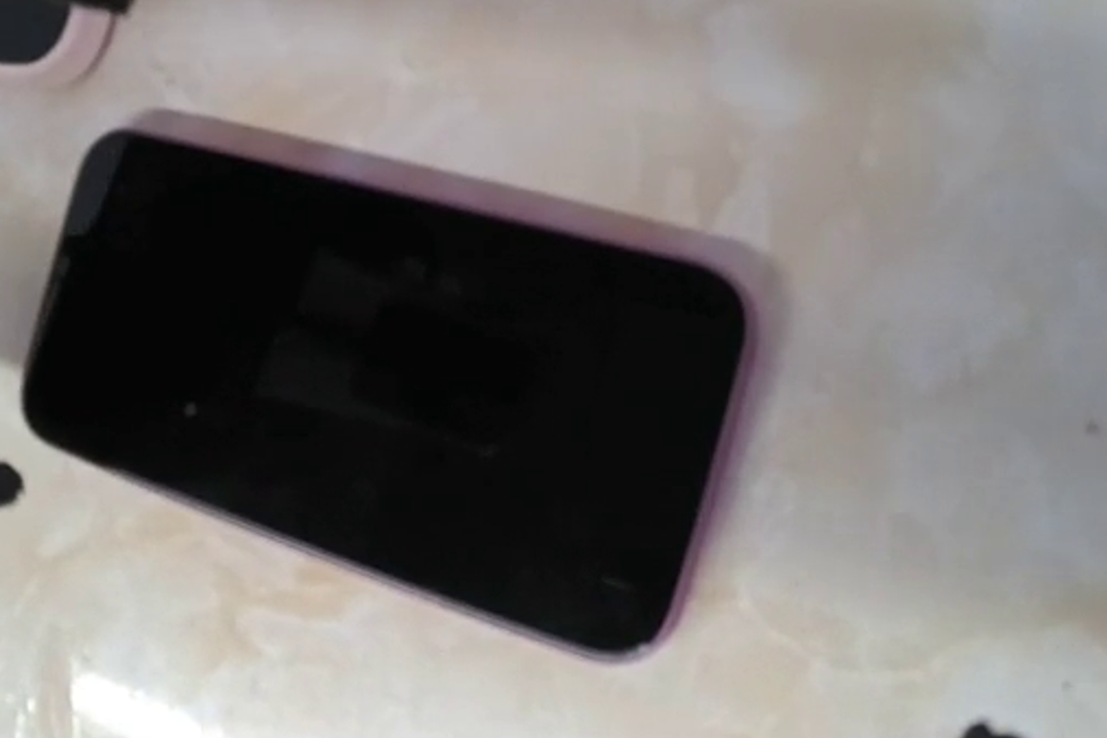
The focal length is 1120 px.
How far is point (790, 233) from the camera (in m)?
0.188
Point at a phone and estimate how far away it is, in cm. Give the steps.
Position in the image: (451, 384)
Edges: (332, 556), (434, 173)
Size in pixels = √((434 - 332)² + (556 - 173)²) = 396 px
True size ≈ 7.5 cm
Depth = focal length × true size / size in pixels = 1120 × 7.5 / 396 = 21.2 cm
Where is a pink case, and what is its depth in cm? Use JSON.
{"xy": [82, 44], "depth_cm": 24.8}
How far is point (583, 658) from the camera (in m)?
0.187
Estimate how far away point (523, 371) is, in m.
0.195
